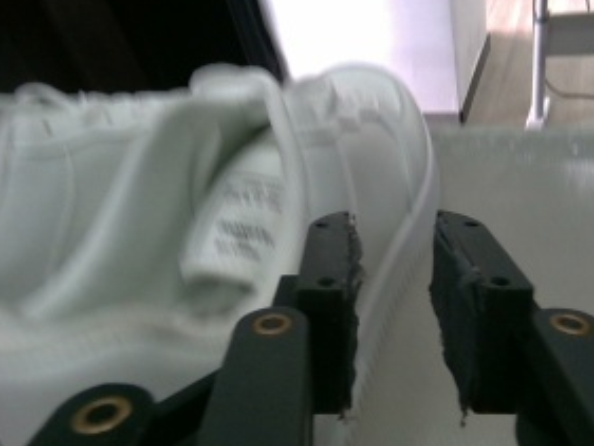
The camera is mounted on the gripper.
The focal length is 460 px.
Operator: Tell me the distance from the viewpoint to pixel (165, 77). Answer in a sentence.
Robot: The distance from the camera to pixel (165, 77) is 1.59 metres.
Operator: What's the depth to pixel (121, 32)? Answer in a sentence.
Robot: Pixel (121, 32) lies at roughly 1.45 metres from the camera.
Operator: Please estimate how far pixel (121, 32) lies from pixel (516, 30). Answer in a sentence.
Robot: The distance from pixel (121, 32) to pixel (516, 30) is 1.84 metres.
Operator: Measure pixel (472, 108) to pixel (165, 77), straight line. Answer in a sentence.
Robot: Pixel (165, 77) lies at a distance from pixel (472, 108) of about 1.17 metres.
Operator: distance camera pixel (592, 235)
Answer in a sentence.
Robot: Looking through the camera, pixel (592, 235) is about 0.20 metres away.
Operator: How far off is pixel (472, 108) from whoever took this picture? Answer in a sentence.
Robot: In camera coordinates, pixel (472, 108) has a depth of 1.81 metres.
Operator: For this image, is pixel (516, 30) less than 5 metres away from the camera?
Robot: yes
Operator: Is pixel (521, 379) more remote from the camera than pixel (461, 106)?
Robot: no
